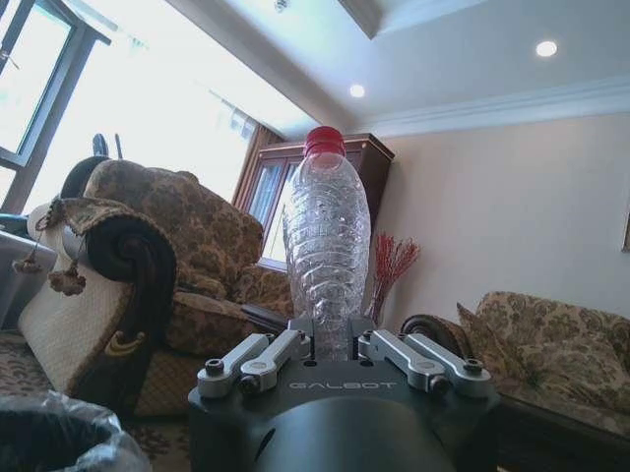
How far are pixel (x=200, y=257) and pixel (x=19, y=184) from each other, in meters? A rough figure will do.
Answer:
2.26
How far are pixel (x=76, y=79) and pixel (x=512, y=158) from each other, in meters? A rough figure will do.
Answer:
3.67
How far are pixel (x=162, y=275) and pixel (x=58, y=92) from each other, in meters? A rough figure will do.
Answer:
2.91
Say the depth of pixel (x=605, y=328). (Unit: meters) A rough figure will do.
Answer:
1.97
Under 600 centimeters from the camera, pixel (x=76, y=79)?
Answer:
Yes
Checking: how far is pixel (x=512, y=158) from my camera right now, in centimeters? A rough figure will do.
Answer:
290
